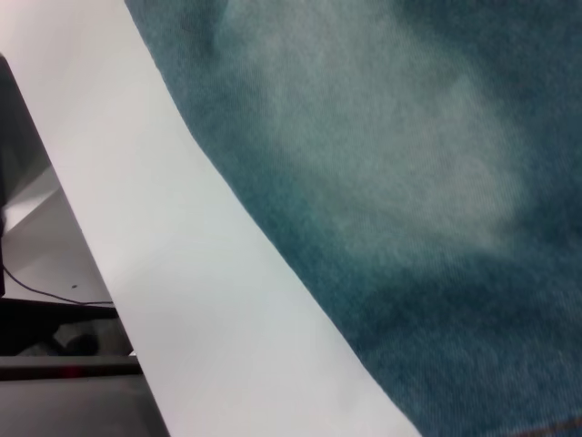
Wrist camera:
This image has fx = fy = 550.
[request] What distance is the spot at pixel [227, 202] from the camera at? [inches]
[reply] approximately 11.5 inches
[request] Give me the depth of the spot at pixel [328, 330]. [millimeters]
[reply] approximately 252 millimeters
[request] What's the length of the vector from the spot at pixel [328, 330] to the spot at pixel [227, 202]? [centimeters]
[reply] approximately 8.8 centimeters
